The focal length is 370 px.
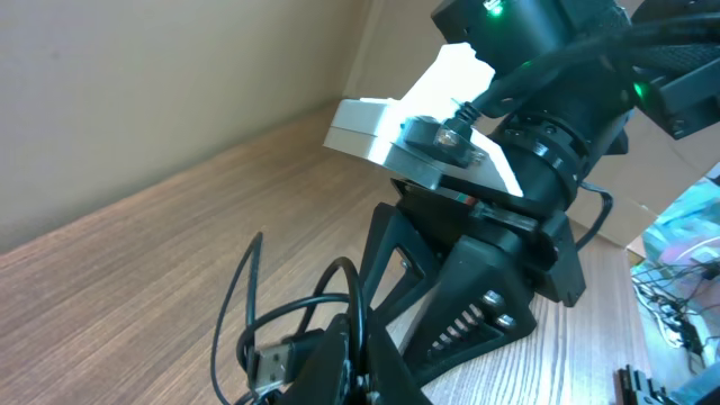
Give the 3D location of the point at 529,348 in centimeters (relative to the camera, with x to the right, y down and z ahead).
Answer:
(24.6, 21.1, 52.9)

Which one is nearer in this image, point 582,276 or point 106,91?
point 582,276

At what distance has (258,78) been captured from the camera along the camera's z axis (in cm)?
64.9

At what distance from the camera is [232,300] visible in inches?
17.31

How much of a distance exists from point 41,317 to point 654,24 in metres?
0.53

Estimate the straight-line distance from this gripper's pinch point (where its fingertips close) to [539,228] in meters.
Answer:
0.09

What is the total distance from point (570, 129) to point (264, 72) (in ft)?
1.91

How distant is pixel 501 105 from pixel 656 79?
68 millimetres

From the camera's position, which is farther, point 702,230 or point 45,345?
point 702,230

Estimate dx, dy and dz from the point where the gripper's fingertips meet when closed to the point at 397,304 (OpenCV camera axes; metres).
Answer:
(0.022, 0.024, 0.112)

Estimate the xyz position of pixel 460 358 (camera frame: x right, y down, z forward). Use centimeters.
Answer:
(4.6, 7.2, 16.8)

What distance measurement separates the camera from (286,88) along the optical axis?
74.3 cm

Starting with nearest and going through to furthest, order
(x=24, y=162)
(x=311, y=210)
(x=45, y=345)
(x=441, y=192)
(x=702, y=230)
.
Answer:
(x=441, y=192)
(x=45, y=345)
(x=24, y=162)
(x=311, y=210)
(x=702, y=230)

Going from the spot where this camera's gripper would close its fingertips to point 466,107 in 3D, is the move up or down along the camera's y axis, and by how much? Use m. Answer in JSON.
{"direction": "up", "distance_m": 0.072}

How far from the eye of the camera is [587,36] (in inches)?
7.00

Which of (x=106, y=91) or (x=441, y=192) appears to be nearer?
(x=441, y=192)

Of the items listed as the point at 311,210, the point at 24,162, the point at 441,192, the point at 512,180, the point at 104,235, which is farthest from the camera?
the point at 311,210

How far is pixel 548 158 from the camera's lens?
0.597 feet

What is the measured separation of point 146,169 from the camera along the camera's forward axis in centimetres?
53.3

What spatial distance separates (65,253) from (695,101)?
565 mm

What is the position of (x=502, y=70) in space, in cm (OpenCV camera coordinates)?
(7.2, -6.7, 18.4)

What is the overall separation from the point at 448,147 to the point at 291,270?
403 millimetres

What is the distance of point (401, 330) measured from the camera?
485 mm

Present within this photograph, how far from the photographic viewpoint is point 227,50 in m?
0.55

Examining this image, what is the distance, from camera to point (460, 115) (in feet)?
0.47

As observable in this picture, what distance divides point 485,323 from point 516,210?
0.187 feet

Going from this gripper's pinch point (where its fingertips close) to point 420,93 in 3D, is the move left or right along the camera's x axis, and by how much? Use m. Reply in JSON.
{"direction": "right", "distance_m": 0.023}
